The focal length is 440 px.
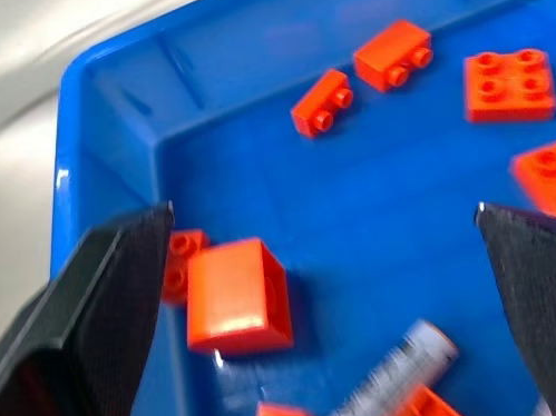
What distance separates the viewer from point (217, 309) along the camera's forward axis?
153mm

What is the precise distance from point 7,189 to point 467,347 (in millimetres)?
258

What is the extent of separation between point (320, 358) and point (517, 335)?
8.6 cm

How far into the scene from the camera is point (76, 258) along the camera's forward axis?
0.070 meters

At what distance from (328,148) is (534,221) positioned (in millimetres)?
129

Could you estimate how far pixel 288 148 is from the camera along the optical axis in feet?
0.698

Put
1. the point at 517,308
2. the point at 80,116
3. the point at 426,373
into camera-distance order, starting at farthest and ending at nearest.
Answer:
the point at 80,116 > the point at 426,373 > the point at 517,308

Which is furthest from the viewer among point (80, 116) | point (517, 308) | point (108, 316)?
point (80, 116)

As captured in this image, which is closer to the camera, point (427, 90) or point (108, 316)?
point (108, 316)

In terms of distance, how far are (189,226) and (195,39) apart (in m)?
0.087

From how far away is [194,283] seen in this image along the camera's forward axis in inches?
6.33

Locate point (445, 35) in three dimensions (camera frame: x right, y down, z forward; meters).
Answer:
(0.085, -0.088, 0.222)

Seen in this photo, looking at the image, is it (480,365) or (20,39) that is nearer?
(480,365)

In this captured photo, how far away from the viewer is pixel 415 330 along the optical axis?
0.157 meters

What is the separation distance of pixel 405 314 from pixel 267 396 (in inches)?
2.28

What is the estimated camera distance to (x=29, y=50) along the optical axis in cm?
32.8

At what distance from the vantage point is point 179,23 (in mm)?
191

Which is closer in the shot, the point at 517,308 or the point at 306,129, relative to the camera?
the point at 517,308

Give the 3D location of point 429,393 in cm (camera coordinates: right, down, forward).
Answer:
(4.7, 5.7, 13.9)

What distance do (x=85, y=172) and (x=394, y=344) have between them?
0.136m

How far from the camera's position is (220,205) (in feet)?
0.680

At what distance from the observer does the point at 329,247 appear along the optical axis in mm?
184

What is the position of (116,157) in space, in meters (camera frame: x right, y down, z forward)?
(-0.076, -0.024, 0.201)
